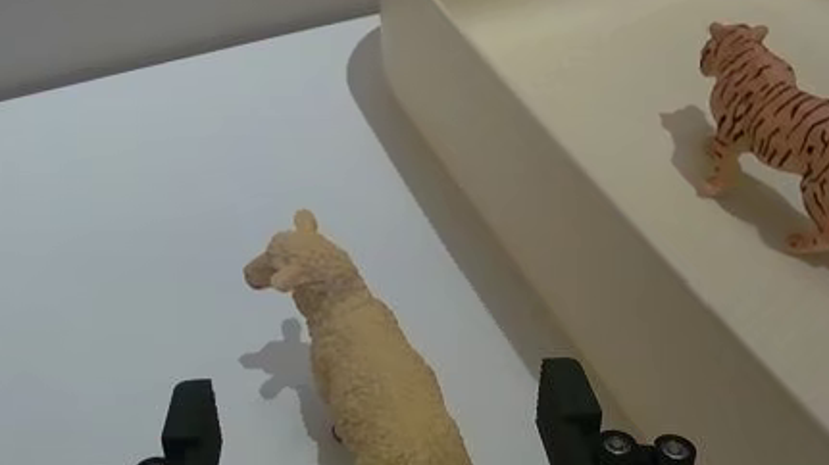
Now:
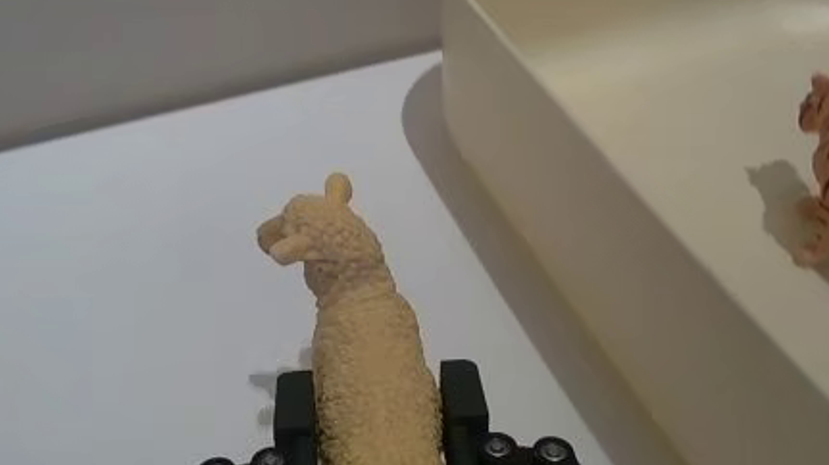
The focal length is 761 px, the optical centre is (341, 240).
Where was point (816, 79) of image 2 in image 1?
[713, 27]
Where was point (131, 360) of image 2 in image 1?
[96, 294]
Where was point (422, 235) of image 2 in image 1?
[363, 179]
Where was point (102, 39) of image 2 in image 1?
[61, 5]
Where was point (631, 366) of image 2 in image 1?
[545, 281]
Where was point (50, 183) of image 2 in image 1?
[16, 141]
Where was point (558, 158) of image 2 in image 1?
[475, 96]
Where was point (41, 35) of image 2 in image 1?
[3, 1]
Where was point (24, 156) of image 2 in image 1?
out of view
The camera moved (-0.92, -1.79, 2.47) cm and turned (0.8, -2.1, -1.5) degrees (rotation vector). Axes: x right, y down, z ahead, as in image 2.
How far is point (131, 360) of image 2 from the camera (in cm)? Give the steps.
Same point in image 1: (96, 294)
Lens distortion: small
With the camera's turn undone = (96, 294) rotated by (-0.8, 2.1, 1.5) degrees = (125, 298)
Shift in y = 298 - 360 = -62 px
Pixels from centre = 298 - 240 = 58 px
Depth = (focal length * move down - pixels from centre * move ahead) / shift = (761 * (-1.79) - 58 * 2.47) / (-62) = (-1362.19 - 143.26) / (-62) = -1505.45 / (-62) = 24.3 cm
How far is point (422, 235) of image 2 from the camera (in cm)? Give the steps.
Same point in image 1: (363, 179)
Lens distortion: small
With the camera's turn undone = (363, 179) rotated by (-0.8, 2.1, 1.5) degrees = (392, 191)
Shift in y = 191 - 235 = -44 px
Pixels from centre = 191 - 240 = -49 px
Depth = (focal length * move down - pixels from centre * move ahead) / shift = (761 * (-1.79) - (-49) * 2.47) / (-44) = (-1362.19 - (-121.03)) / (-44) = -1241.16 / (-44) = 28.2 cm
